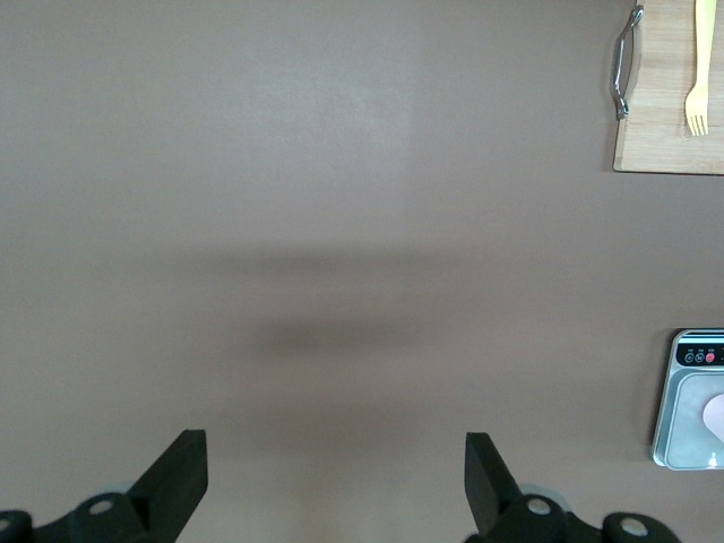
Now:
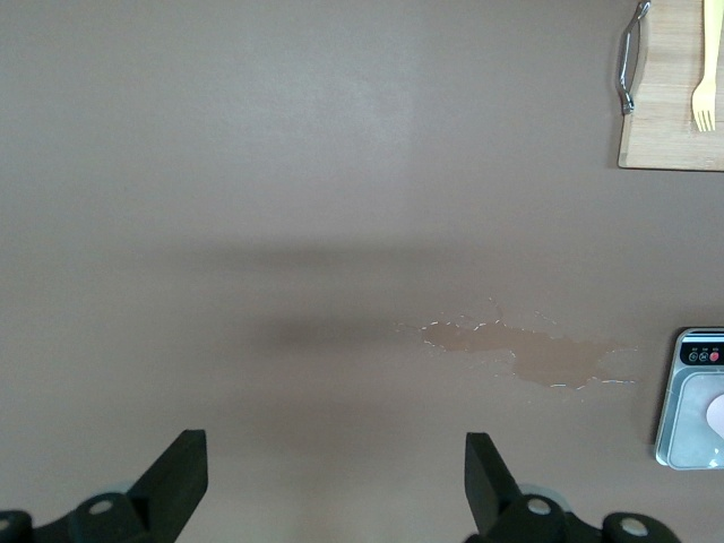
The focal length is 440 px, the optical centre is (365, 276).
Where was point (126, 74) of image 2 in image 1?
[129, 79]
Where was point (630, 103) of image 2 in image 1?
[625, 108]
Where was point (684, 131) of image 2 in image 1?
[678, 136]
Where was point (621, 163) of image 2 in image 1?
[616, 167]
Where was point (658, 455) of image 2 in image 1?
[656, 455]
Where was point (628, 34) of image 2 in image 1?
[622, 41]
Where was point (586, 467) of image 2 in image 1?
[584, 468]
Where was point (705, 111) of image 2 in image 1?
[698, 116]
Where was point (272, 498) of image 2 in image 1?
[272, 499]
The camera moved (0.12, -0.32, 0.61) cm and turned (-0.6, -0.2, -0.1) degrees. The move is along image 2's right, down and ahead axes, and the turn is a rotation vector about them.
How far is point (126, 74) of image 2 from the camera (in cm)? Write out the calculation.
Same point in image 1: (129, 79)
Lens distortion: small
With the camera's turn undone = (129, 79) rotated by (0.6, 0.2, 0.1) degrees = (130, 73)
Parallax in x = 130 − 126 = 4 px, too small to triangulate
Estimated depth ≈ 45.3 cm
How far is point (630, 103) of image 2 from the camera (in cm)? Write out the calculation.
Same point in image 1: (625, 108)
Lens distortion: small
With the camera's turn undone = (625, 108) rotated by (0.6, 0.2, 0.1) degrees = (628, 103)
Parallax in x = 628 − 630 = -2 px, too small to triangulate
Estimated depth ≈ 49.8 cm
